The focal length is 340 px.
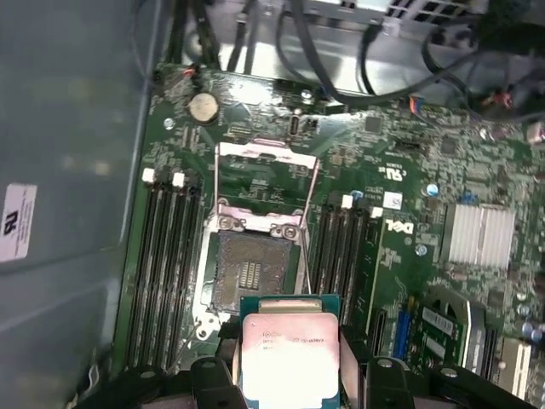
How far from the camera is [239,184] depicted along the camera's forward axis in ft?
0.805

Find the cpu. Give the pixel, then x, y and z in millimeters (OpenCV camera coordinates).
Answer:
(289, 354), at (7, 62, 143)

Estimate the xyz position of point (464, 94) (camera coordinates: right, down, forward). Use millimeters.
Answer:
(143, -85, 247)

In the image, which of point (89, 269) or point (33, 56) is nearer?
point (33, 56)

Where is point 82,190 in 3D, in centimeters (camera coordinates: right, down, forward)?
(-10.1, -1.0, 17.8)

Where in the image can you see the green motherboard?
(401, 170)

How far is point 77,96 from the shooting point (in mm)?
160

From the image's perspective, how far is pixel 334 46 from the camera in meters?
0.261

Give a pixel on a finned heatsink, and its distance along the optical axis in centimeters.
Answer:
[481, 234], 23.9 centimeters

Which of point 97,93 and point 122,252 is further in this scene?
point 122,252

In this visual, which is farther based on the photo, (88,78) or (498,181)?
(498,181)

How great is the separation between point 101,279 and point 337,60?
0.232 m

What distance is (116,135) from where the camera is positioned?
20.6 centimetres

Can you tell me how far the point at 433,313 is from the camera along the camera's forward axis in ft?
0.675

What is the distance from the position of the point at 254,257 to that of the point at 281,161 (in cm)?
7.2

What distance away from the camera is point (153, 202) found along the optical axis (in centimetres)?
23.9

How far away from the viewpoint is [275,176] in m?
0.246

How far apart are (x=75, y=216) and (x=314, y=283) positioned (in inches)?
6.25

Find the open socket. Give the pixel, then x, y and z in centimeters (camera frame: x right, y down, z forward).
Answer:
[250,272], at (-1.6, 4.6, 24.2)

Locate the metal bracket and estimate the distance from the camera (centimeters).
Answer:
(265, 182), 24.6 centimeters

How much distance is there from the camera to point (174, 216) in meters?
0.240

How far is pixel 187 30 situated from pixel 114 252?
0.579 feet
